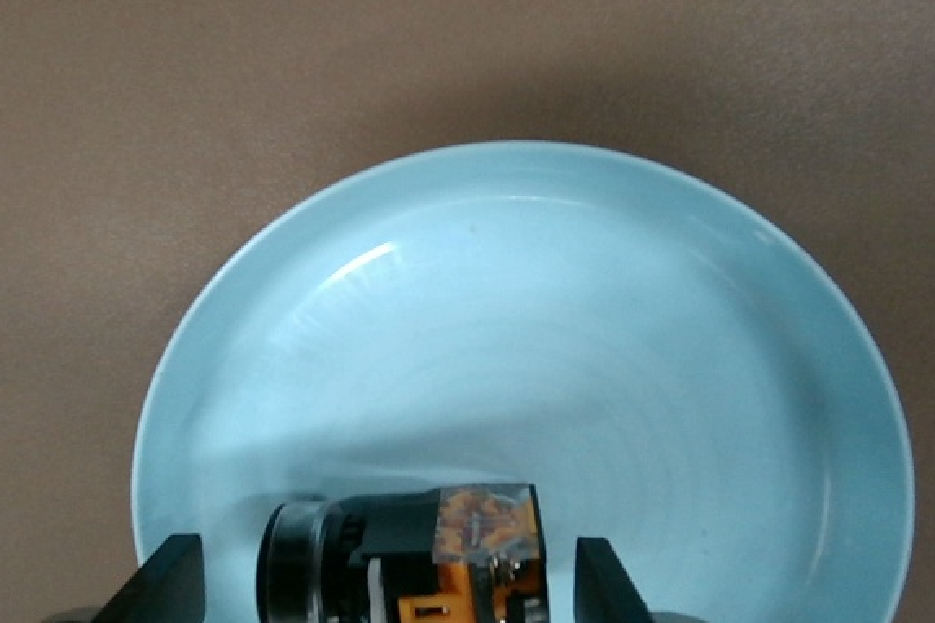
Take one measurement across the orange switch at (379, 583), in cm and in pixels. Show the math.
True span ≈ 6.6 cm
Opposite edges: (255, 590), (547, 574)
Apparent span = sqrt((547 - 255)^2 + (590 - 574)^2) = 292 px
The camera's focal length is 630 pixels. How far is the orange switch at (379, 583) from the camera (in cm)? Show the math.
Distance from the camera = focal length * true span / apparent span = 630 * 6.6 / 292 = 14.2 cm
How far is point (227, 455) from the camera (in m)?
0.164
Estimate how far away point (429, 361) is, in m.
0.158
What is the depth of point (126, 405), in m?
0.173
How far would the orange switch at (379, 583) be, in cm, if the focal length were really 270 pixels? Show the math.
Distance from the camera = focal length * true span / apparent span = 270 * 6.6 / 292 = 6.1 cm
